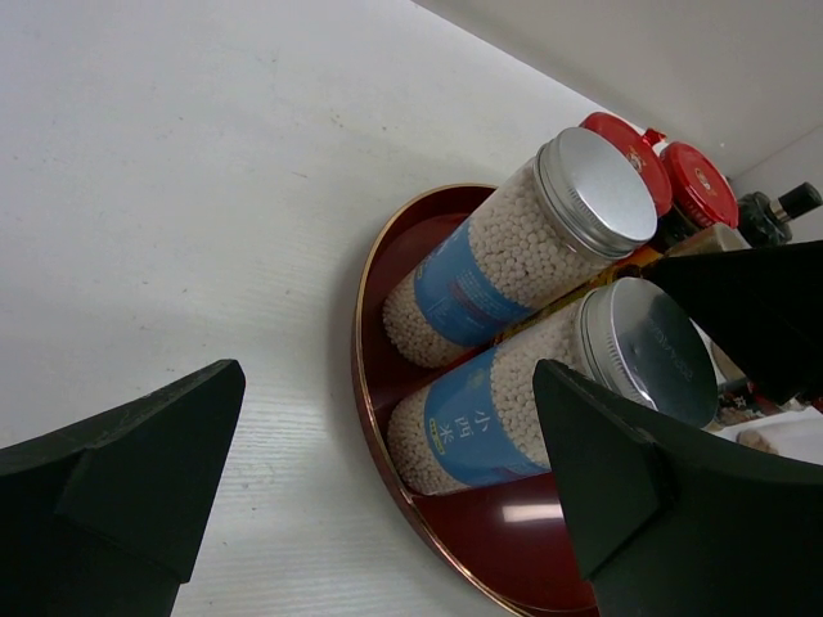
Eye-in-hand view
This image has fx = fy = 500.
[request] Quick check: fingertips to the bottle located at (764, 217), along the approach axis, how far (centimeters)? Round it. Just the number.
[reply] 26
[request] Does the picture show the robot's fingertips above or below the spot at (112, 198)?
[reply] Below.
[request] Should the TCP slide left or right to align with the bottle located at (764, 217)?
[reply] right
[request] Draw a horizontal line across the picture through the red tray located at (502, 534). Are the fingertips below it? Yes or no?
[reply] No.
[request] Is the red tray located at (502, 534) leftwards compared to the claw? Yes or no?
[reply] No.
